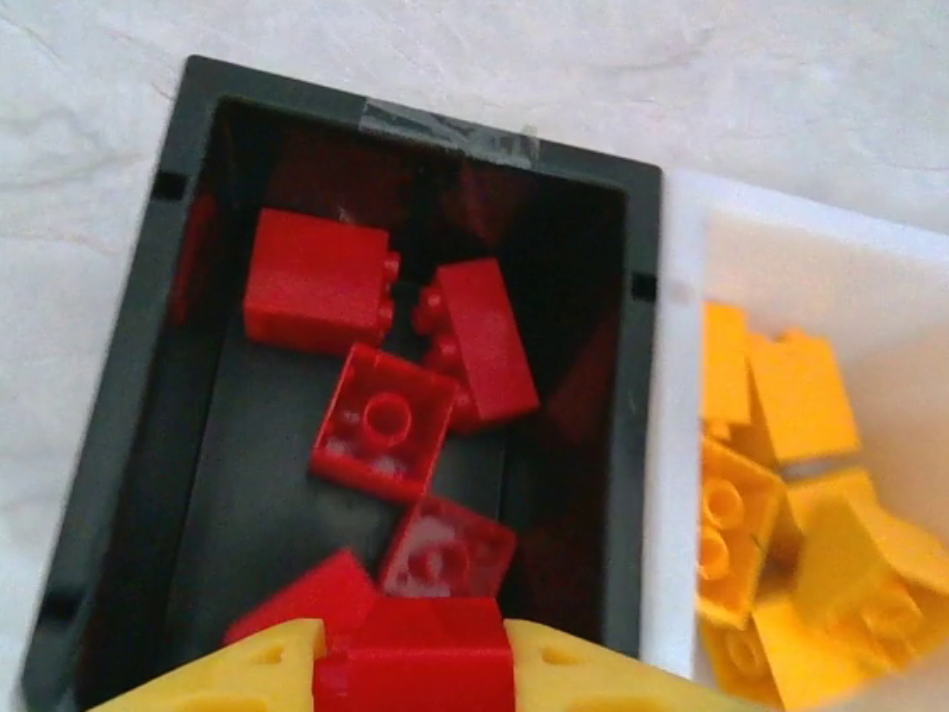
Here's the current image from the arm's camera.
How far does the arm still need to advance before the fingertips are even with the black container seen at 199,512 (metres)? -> 0.101 metres.
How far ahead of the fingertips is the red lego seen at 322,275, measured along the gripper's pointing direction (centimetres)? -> 12.2 centimetres.
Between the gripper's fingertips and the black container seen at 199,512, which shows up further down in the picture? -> The gripper's fingertips.
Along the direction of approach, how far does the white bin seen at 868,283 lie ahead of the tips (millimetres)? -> 119 millimetres.
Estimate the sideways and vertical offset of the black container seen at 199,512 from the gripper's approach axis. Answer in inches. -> Left: 2.5 inches / down: 1.8 inches.
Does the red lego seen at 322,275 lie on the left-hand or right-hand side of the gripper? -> Left.
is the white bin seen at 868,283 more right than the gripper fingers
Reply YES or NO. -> YES.
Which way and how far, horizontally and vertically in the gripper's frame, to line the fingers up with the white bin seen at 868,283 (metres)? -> Right: 0.133 metres / up: 0.021 metres.
